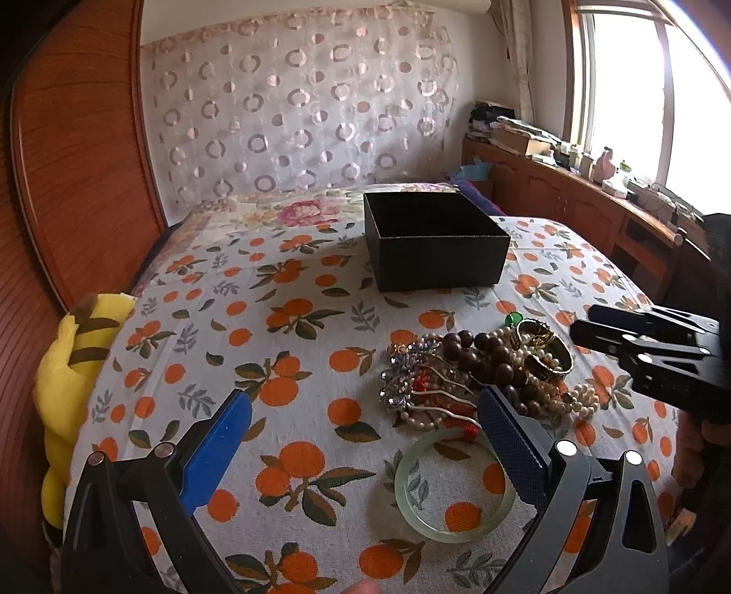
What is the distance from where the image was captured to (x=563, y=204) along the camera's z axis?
1170mm

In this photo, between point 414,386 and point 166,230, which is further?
point 166,230

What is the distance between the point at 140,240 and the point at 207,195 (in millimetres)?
1167

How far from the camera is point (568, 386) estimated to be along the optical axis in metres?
0.172

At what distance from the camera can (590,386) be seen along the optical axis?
0.554 feet

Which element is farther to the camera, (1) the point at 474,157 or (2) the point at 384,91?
(1) the point at 474,157

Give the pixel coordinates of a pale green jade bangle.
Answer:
(454, 486)

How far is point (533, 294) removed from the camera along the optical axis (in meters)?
0.259

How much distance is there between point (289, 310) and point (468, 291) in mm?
171

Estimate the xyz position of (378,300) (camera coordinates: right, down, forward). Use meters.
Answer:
(0.012, -0.010, 0.255)

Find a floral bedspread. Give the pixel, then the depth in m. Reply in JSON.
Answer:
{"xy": [310, 210], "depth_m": 1.124}

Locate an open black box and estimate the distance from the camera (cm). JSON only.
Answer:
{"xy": [434, 240], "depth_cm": 22.8}

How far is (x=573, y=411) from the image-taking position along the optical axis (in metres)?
0.154

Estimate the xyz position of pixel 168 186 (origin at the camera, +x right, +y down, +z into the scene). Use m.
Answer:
(-1.513, -0.964, 1.617)

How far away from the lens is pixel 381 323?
23.2 centimetres

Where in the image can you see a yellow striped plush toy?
(68, 365)

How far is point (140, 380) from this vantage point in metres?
0.181

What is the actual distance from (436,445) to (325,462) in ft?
0.216

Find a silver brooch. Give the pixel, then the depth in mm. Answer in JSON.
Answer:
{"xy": [405, 373], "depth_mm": 176}

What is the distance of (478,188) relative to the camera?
172.2 centimetres

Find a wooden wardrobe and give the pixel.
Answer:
[77,151]

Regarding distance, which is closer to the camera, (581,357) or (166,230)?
(581,357)

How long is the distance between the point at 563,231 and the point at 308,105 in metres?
1.893
